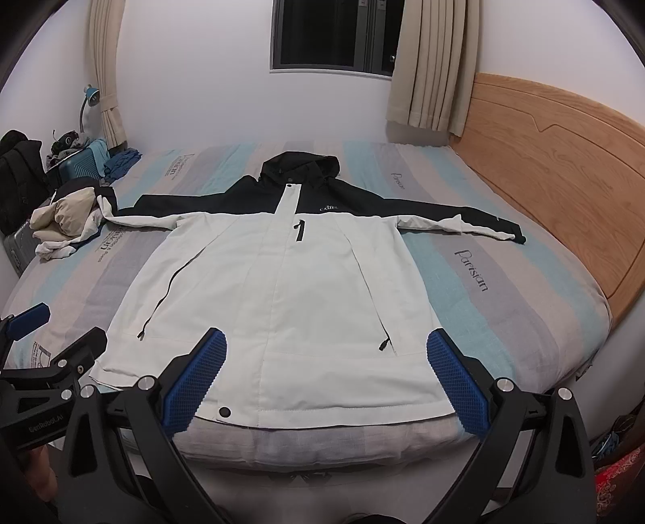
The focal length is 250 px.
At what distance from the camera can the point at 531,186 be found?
0.693m

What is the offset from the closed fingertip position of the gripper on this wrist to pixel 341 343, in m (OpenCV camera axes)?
(0.015, 0.079, 0.217)

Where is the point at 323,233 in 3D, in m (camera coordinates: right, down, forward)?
(-0.014, -0.068, 0.555)

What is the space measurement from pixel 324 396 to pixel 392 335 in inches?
5.55

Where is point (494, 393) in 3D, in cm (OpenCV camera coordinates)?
(5.6, 4.4, 6.2)

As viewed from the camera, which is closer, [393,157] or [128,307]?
[128,307]

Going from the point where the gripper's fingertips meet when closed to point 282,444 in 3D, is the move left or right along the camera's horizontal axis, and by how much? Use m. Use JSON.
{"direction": "left", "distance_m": 0.058}

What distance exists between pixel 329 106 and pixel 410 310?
1.152m

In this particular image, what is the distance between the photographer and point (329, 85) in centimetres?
102.8

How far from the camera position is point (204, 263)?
0.454 meters

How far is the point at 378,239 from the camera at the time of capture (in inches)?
21.19

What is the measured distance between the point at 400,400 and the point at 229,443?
22.4 cm

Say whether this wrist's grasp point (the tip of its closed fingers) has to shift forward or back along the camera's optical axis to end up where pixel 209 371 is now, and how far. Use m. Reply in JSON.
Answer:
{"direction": "back", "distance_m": 0.039}

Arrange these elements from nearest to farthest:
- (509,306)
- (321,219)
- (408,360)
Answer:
(408,360) < (509,306) < (321,219)

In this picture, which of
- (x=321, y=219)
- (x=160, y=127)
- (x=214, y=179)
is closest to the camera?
(x=321, y=219)

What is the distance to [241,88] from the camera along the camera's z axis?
3.235 ft

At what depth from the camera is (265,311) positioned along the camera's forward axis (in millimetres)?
373

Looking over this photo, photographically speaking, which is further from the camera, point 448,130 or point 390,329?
point 448,130

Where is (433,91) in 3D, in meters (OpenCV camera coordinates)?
(0.523, -0.866, 0.946)

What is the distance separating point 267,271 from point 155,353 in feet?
0.812

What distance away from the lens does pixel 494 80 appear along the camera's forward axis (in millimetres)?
732

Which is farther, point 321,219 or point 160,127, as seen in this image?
point 160,127

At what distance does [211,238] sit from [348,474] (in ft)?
1.761

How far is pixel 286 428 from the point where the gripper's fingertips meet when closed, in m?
0.203

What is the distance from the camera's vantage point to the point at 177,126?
1.045 metres

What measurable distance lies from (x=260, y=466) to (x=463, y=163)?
1402mm

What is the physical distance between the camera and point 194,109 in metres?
1.009
